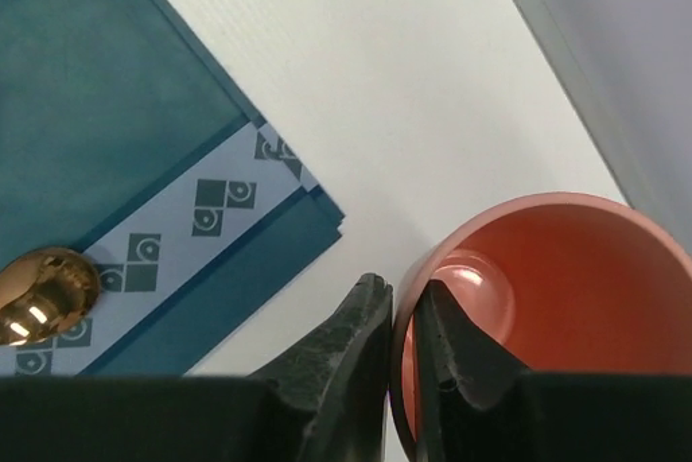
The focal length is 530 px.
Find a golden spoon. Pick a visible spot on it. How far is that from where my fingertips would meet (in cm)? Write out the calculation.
Where the fingertips would meet: at (402, 286), depth ~ 14.9 cm
Golden spoon: at (45, 291), depth ~ 23.6 cm
Forward = object depth - fingertip depth = 23.6 - 14.9 = 8.7 cm
Right of the fingertips ~ -16.3 cm
Down from the fingertips ~ 1.4 cm
Distance = sqrt(forward**2 + right**2 + down**2) = sqrt(8.7**2 + (-16.3)**2 + 1.4**2) = 18.5 cm
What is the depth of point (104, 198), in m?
0.259
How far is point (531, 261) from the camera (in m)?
0.188
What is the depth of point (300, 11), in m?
0.290
